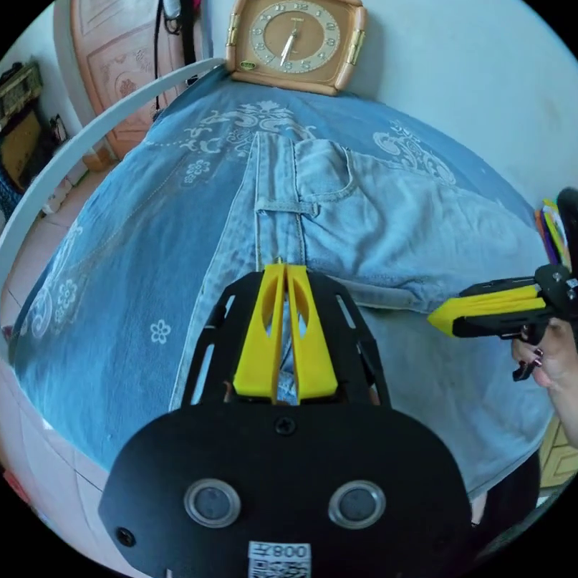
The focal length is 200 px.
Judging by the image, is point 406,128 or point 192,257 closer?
point 192,257

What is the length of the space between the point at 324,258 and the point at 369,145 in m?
0.374

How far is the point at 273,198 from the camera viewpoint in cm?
24.6

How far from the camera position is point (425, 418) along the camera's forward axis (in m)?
0.183

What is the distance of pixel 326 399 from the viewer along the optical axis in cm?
6.5

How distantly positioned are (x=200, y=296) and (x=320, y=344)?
17.2 cm

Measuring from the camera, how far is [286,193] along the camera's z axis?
0.247 meters

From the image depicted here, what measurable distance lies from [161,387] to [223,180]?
29.6 cm

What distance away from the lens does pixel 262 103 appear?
390 mm

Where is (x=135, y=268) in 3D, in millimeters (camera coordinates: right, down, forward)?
(-194, -22, 208)

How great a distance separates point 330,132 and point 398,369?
19.05 inches

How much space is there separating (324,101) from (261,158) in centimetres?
42.3

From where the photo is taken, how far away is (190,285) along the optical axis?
215mm

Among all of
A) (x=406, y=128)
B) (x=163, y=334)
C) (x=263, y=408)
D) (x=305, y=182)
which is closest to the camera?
(x=263, y=408)

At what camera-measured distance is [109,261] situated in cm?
20.5

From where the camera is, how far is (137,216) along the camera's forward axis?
0.232 metres

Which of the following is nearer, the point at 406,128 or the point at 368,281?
the point at 368,281

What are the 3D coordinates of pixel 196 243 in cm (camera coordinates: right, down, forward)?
(-11.7, -5.7, 23.4)

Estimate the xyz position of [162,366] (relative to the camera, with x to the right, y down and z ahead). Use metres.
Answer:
(-0.133, 0.084, 0.180)

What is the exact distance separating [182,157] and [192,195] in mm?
111

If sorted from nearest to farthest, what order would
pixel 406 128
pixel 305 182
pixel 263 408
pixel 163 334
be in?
pixel 263 408
pixel 163 334
pixel 305 182
pixel 406 128

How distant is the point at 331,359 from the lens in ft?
0.240

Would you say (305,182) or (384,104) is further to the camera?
(384,104)
